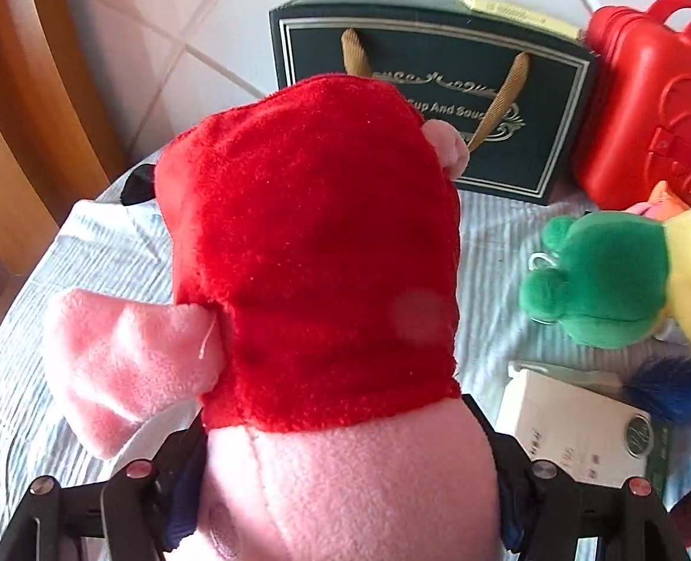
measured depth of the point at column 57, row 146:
36.2 centimetres
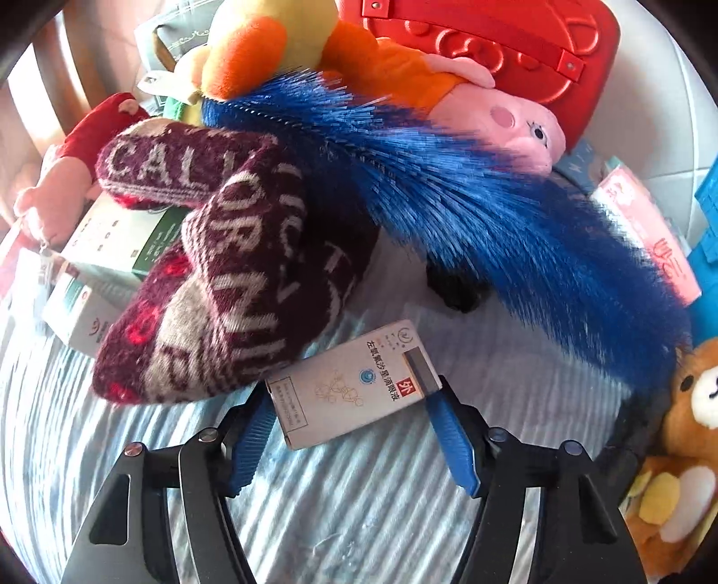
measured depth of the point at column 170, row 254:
10.2 centimetres
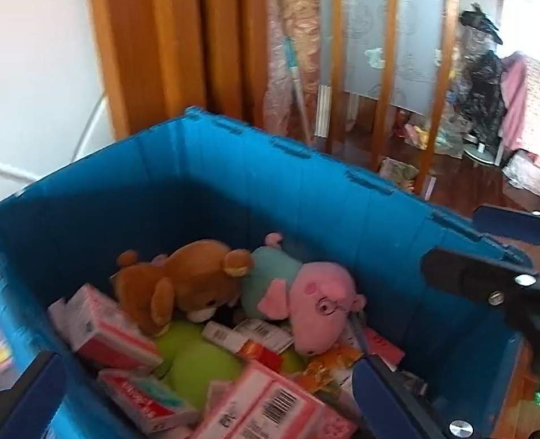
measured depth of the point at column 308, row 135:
122.2 centimetres
